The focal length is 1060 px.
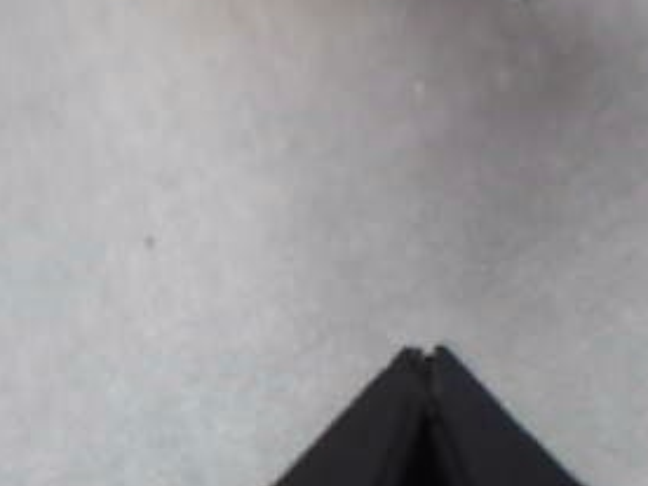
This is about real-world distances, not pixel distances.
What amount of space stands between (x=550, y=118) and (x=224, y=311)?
6.22 inches

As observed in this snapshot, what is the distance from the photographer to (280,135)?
46.5 centimetres

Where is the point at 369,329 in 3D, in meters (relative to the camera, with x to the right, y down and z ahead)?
(0.019, 0.035, 0.433)

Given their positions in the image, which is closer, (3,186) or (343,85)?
(343,85)

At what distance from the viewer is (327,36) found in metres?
0.47

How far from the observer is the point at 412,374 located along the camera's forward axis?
4.79 inches

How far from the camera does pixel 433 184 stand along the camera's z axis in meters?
0.44

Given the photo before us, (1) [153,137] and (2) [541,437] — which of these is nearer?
(2) [541,437]

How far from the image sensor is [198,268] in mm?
464

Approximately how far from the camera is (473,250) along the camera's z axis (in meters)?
0.42

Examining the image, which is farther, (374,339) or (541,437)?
(374,339)

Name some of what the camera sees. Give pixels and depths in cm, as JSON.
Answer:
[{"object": "grey table", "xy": [5, 261], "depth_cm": 49.5}]

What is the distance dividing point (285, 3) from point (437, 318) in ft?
0.53

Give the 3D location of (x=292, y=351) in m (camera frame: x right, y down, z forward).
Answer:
(-0.013, 0.044, 0.442)

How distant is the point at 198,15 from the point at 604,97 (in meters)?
0.19

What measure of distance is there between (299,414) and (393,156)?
0.11m

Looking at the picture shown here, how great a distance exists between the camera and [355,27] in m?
0.46

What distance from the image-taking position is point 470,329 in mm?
419
